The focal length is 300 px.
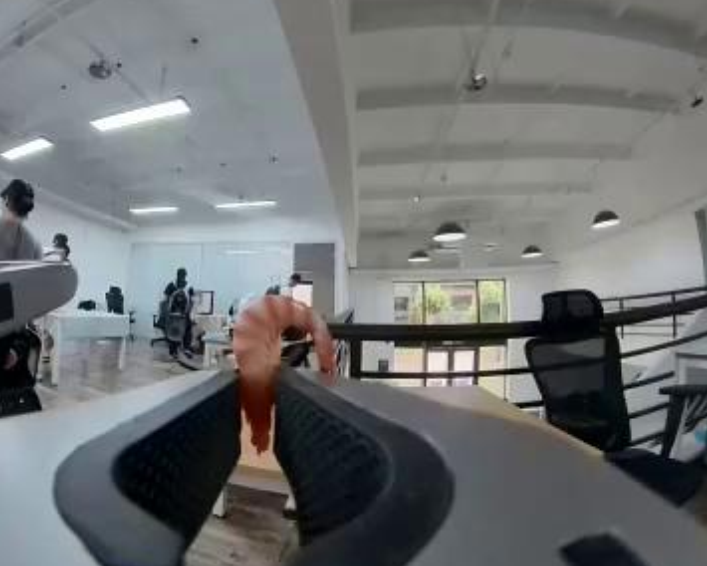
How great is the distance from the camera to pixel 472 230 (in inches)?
306.14

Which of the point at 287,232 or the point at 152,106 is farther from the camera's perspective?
the point at 287,232

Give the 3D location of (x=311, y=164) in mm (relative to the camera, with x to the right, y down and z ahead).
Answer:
(-735, -2287, 5530)

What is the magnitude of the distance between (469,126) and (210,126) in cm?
419.5

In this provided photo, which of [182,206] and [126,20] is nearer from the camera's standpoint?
[126,20]

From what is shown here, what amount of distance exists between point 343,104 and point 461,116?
3.625 metres

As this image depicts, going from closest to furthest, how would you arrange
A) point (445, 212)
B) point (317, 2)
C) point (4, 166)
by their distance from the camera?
point (317, 2) → point (4, 166) → point (445, 212)

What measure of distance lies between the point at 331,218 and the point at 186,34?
4889 mm

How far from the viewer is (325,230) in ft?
21.965

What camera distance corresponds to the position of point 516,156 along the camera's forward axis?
5.292 metres

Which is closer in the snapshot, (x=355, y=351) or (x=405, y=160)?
(x=355, y=351)

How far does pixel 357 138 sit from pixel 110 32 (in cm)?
398.8

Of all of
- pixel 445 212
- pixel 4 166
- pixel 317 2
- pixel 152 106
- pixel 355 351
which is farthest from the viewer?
pixel 445 212

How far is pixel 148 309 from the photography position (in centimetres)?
564.7

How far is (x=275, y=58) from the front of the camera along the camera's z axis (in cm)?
274.5

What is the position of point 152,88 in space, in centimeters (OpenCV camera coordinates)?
(-249.8, -251.4, 276.6)

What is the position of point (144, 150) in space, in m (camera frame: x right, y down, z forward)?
(-3.739, -2.379, 4.215)

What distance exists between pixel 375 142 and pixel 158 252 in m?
5.184

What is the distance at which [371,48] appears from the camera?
2857 mm

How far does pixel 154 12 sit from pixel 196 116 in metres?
1.914

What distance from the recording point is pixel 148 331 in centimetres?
561.9

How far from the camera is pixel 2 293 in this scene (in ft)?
0.282

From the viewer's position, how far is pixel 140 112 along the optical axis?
6.882 ft
